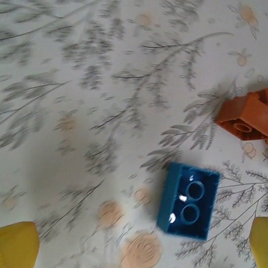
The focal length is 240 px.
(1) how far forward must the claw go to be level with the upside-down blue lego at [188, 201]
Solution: 61 millimeters
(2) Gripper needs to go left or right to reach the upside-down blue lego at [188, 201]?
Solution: Right
